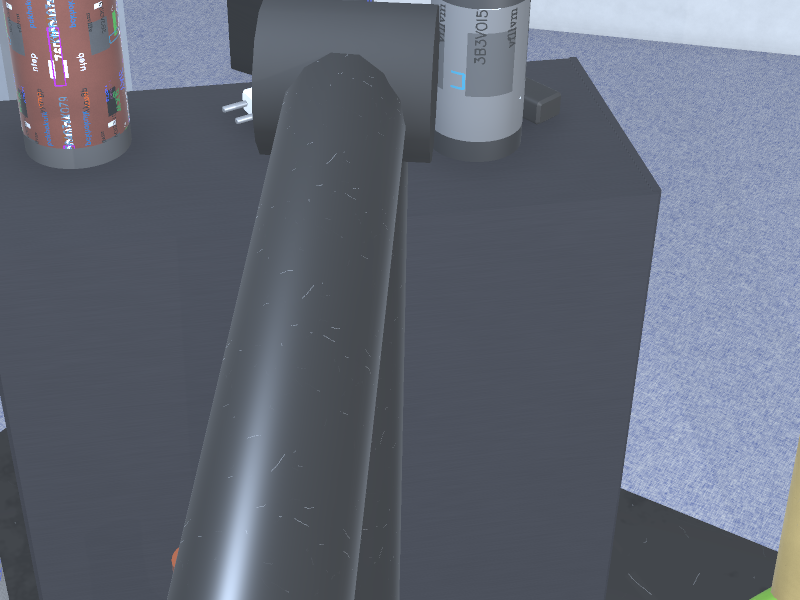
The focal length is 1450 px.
Please verify whether the lens is less than 20 feet from the spot at pixel (x=691, y=436). -> yes
Of the spot at pixel (x=567, y=583) and the spot at pixel (x=673, y=400), which sits deeper in the scene? -> spot at pixel (x=673, y=400)
From the spot at pixel (x=673, y=400), how far is the spot at pixel (x=782, y=135), in feet? Number only. -> 3.8
Depth estimate for the spot at pixel (x=499, y=422), please. I need it in feet. Number only. -> 3.3
Estimate depth: the spot at pixel (x=782, y=135). I need it in feet. Number only. -> 12.3
Report the depth value at the spot at pixel (x=520, y=585). I need it in feet. Number only. -> 3.6
What's the camera depth reading for the spot at pixel (x=613, y=570), in feet? Number only. -> 4.4
